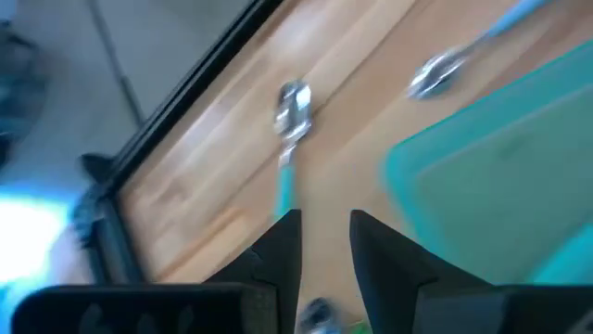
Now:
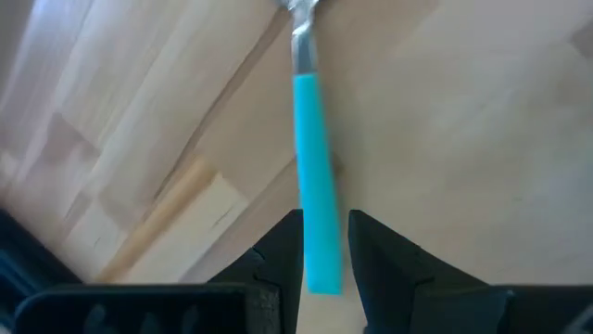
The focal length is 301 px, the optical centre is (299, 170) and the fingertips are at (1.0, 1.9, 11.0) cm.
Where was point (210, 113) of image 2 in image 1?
[245, 183]
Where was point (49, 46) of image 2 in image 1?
[187, 145]
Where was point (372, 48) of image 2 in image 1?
[320, 159]
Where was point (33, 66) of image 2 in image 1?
[177, 152]
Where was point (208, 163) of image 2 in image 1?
[238, 208]
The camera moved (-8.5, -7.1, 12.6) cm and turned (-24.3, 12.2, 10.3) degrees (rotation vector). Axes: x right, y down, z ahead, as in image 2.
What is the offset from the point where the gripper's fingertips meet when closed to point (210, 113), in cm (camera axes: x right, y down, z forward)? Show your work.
In image 1: (245, 183)
Lens distortion: small
Without the rotation = (245, 183) rotated by (24.3, -12.2, -10.3) degrees = (159, 64)
Parallax in x = 159 - 210 = -51 px
Pixels from centre = 159 - 299 = -140 px
Depth = (focal length * move right - pixels from centre * move ahead) / parallax = (301 * (-8.5) - (-140) * 12.6) / (-51) = (-2558.5 - (-1764)) / (-51) = -794.5 / (-51) = 15.6 cm
Right of the camera = (x - centre x) * depth / focal length = (210 - 299) * 15.6 / 301 = -4.6 cm
Down from the camera = (y - centre y) * depth / focal length = (113 - 170) * 15.6 / 301 = -3.0 cm
Offset = (right, down, depth) - fingertips = (-4.6, -3.0, 15.6) - (1.0, 1.9, 11.0) = (-5.6, -4.9, 4.6) cm
Would closing now pinch that exact spot? no
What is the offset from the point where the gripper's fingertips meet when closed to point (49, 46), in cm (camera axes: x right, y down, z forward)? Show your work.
In image 1: (187, 145)
Lens distortion: small, but the shift is too small to rely on once the turn is undone
Depth: about 17.2 cm
Right of the camera: about -14.5 cm
Down from the camera: about -7.1 cm
Offset = (right, down, depth) - fingertips = (-14.5, -7.1, 17.2) - (1.0, 1.9, 11.0) = (-15.5, -9.0, 6.2) cm
Would closing now pinch that exact spot? no
